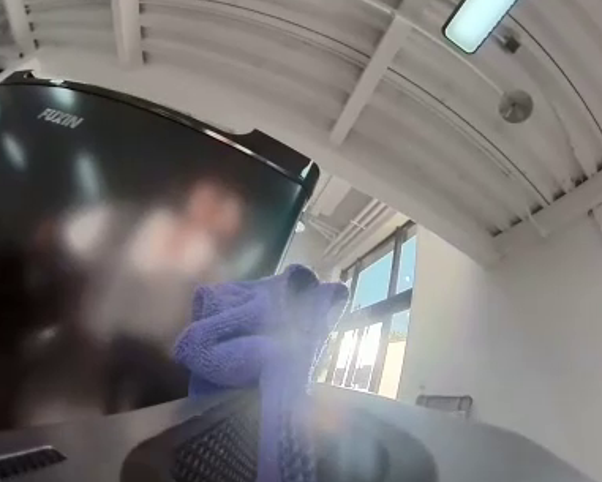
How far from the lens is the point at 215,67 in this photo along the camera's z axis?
1.684 meters

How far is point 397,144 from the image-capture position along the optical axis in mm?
1877

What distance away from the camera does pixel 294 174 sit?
177mm

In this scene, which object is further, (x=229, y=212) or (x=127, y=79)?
(x=127, y=79)

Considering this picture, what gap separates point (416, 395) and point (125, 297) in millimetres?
2977

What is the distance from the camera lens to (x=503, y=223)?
205.7 centimetres

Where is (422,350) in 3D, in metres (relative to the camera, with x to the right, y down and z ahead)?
(1.449, 1.250, 2.481)

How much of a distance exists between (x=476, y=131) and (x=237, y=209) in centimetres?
208.7

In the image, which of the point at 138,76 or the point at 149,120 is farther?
the point at 138,76

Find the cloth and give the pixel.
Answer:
(253, 332)

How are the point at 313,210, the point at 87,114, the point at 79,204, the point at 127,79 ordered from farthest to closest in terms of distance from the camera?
the point at 313,210
the point at 127,79
the point at 87,114
the point at 79,204

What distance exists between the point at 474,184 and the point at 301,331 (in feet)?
7.978

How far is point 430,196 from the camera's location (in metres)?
2.032

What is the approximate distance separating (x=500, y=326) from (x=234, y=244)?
8.342 ft

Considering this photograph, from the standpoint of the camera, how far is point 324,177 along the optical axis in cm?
535.2

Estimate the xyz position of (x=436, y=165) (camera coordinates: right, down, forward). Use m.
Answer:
(1.162, -0.663, 1.891)

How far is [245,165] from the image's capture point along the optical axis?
164 millimetres

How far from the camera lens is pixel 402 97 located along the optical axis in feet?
5.094
